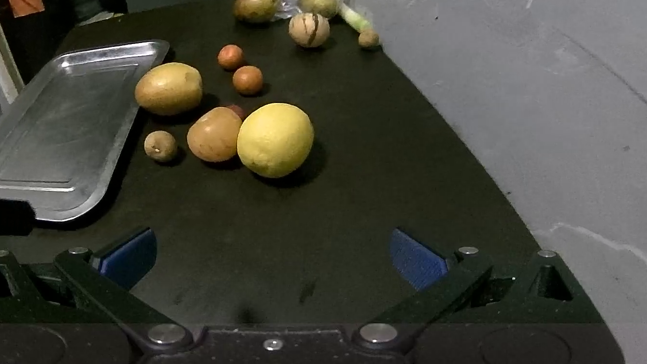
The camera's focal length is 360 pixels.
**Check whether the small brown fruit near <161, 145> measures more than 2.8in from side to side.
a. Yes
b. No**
b

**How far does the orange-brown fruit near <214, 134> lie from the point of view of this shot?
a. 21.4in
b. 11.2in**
b

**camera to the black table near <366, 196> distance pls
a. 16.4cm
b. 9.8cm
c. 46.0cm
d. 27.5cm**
d

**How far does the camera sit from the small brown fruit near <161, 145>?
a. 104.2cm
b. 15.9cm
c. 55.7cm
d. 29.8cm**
d

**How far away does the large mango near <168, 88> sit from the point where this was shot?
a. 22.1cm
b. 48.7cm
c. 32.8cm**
c

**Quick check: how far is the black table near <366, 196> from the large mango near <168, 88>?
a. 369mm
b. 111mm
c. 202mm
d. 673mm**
c

